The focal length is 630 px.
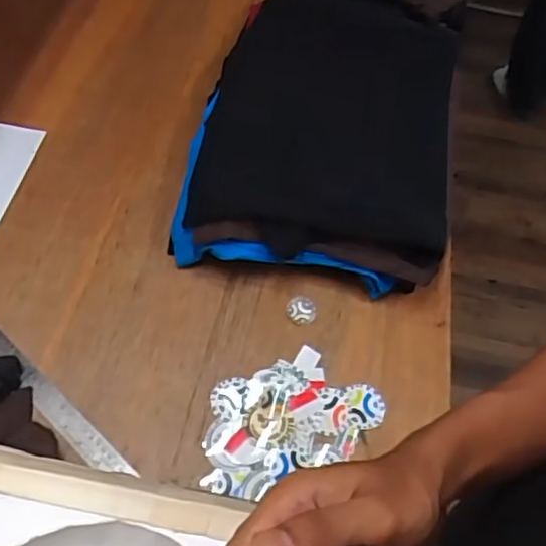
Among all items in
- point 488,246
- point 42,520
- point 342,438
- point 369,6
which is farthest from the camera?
point 488,246

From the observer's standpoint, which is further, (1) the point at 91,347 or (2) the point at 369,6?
(2) the point at 369,6

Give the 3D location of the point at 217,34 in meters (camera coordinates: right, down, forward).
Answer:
(-0.095, -0.411, 1.051)

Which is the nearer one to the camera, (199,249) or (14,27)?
(199,249)

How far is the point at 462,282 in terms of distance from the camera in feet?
5.752

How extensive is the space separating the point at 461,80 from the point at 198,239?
1611mm

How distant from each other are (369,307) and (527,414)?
43.1 cm

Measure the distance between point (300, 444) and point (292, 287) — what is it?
20.3 cm

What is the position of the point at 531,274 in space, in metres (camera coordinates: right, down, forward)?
(0.757, 0.003, 1.803)

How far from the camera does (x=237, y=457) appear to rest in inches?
28.50

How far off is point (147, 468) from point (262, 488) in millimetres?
127

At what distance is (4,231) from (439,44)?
79.3 centimetres

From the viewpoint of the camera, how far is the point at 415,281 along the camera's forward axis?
79.3cm

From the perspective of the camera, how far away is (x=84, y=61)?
0.969 m

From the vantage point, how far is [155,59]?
3.259 feet

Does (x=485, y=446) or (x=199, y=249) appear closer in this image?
(x=485, y=446)

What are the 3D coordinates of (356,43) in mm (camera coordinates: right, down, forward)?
(151, -413, 1088)

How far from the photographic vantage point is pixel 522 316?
1734mm

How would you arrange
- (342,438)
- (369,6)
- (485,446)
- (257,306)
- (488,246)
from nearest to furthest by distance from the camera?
1. (485,446)
2. (342,438)
3. (257,306)
4. (369,6)
5. (488,246)

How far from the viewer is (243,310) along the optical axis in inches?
31.97

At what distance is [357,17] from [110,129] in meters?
0.480

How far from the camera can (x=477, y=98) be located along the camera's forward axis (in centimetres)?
208.8

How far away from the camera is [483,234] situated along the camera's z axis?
1.845 m
